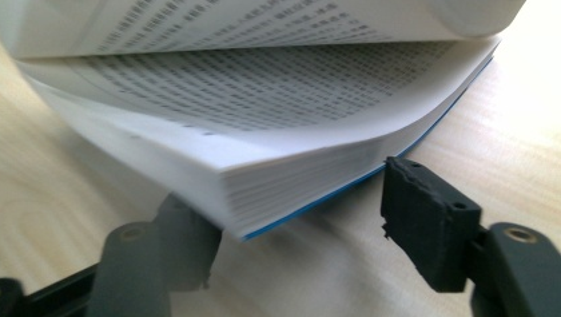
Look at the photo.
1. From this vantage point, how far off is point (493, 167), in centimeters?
15.2 centimeters
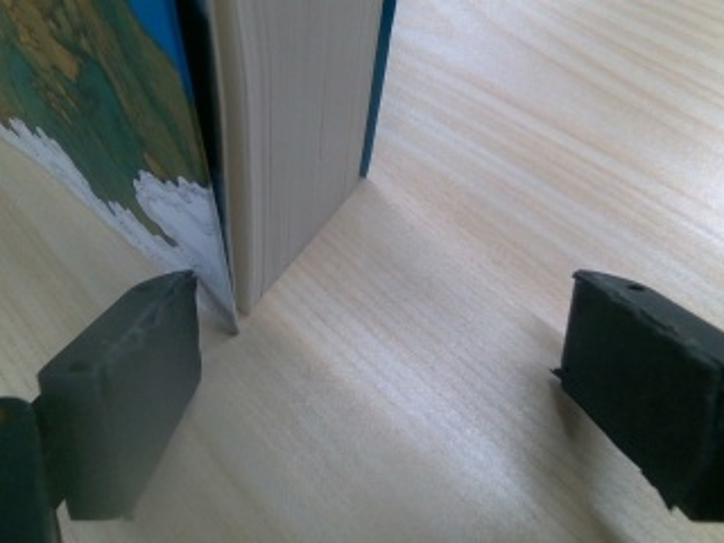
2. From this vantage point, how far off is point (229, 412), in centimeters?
9.8 centimeters
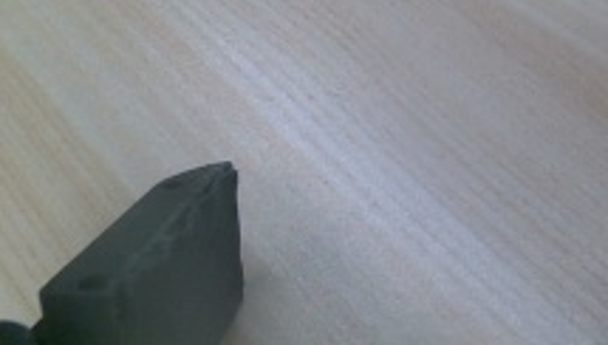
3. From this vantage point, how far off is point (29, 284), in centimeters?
11.4 centimeters
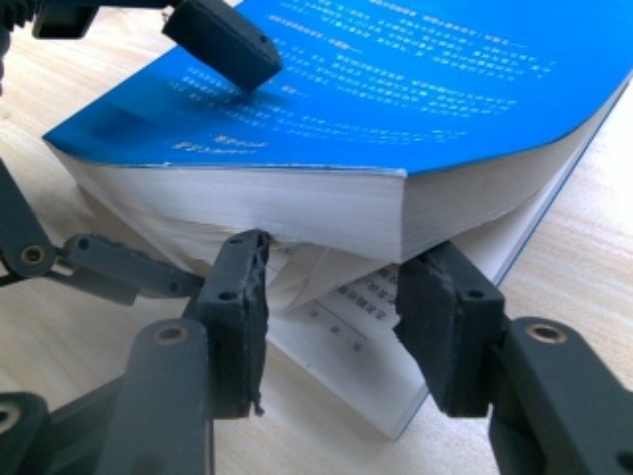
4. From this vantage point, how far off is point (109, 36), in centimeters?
25.4 centimeters
